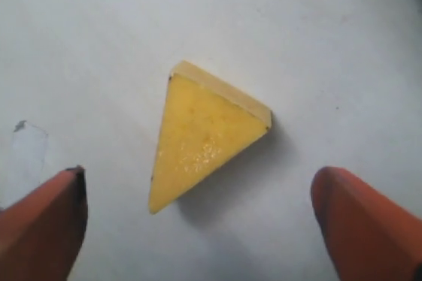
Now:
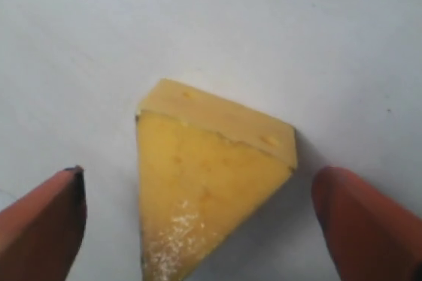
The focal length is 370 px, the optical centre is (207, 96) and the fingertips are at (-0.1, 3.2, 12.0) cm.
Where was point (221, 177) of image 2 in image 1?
[219, 128]
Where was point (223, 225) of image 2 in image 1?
[215, 161]
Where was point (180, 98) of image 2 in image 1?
[197, 73]
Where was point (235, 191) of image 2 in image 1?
[227, 138]
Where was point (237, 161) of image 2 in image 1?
[231, 118]
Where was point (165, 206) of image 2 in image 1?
[177, 142]
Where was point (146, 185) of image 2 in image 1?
[166, 124]
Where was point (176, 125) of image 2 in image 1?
[195, 87]
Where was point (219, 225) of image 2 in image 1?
[212, 160]
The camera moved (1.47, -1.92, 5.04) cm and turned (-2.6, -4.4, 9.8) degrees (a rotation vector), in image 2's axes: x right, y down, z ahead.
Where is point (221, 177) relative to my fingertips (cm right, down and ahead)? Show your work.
Match in image 1: (219, 128)
Lens distortion: small
Without the rotation = (219, 128) rotated by (2.6, 4.4, -9.8) degrees = (251, 106)
Disparity in y = 106 - 177 = -71 px
Pixels from centre = 106 - 96 = 10 px
Depth = (focal length * move down - pixels from centre * move ahead) / disparity = (370 * (-1.92) - 10 * 5.04) / (-71) = (-710.4 - 50.4) / (-71) = -760.8 / (-71) = 10.7 cm
Right of the camera = (x - centre x) * depth / focal length = (221 - 207) * 10.7 / 370 = 0.4 cm
Down from the camera = (y - centre y) * depth / focal length = (177 - 96) * 10.7 / 370 = 2.3 cm
Offset = (right, down, depth) - fingertips = (0.4, 2.3, 10.7) - (-0.1, 3.2, 12.0) = (0.5, -0.9, -1.3) cm
If I closed now, would that point be between the fingertips? maybe
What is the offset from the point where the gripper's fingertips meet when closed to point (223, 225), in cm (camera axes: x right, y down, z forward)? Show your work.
Match in image 1: (215, 161)
Lens distortion: small
Without the rotation = (215, 161) rotated by (2.6, 4.4, -9.8) degrees = (253, 139)
Disparity in y = 139 - 225 = -86 px
Pixels from centre = 139 - 96 = 43 px
Depth = (focal length * move down - pixels from centre * move ahead) / disparity = (370 * (-1.92) - 43 * 5.04) / (-86) = (-710.4 - 216.72) / (-86) = -927.12 / (-86) = 10.8 cm
Right of the camera = (x - centre x) * depth / focal length = (223 - 207) * 10.8 / 370 = 0.5 cm
Down from the camera = (y - centre y) * depth / focal length = (225 - 96) * 10.8 / 370 = 3.8 cm
Offset = (right, down, depth) - fingertips = (0.5, 3.8, 10.8) - (-0.1, 3.2, 12.0) = (0.6, 0.6, -1.2) cm
If I closed now, would that point be between the fingertips? yes
